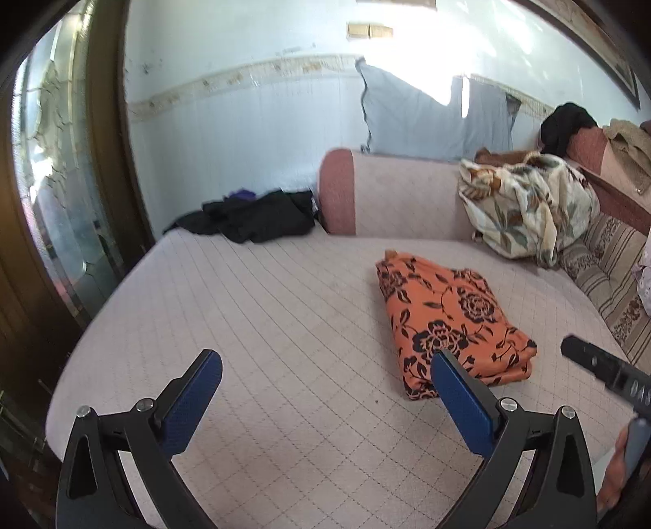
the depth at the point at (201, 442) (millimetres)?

Around 242 millimetres.

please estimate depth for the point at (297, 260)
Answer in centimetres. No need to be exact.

Around 57 centimetres.

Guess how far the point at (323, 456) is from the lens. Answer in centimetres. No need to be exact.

The point at (323, 456) sits about 24 centimetres away.

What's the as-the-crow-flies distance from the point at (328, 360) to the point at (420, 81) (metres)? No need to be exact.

Roughly 0.85 metres in a straight line.

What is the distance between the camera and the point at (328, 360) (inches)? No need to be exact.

Roughly 14 inches from the viewpoint.

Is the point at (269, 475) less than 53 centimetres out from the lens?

yes

